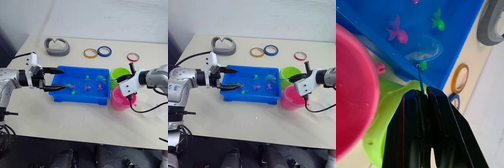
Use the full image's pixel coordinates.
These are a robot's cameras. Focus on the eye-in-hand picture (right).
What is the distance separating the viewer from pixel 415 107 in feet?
0.22

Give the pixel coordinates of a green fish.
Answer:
[423, 65]

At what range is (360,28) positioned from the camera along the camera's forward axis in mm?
115

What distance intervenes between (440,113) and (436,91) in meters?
0.02

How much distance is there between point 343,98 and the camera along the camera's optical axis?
0.15 metres

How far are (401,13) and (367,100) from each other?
13.9cm

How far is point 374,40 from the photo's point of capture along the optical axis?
0.13m

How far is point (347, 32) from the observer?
0.10 metres

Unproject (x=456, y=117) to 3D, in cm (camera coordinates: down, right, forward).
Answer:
(1.6, 1.7, 6.4)

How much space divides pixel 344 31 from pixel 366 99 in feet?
0.22

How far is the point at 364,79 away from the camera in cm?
12.9

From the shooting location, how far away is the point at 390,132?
0.06 m

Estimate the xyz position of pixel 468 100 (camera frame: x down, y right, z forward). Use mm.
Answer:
(66, 189, 551)

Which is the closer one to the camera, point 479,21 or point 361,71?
point 361,71

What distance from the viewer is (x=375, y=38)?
128mm

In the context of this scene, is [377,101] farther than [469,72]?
No

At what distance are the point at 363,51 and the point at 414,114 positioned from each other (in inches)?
2.89

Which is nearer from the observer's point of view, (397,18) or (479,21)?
(397,18)
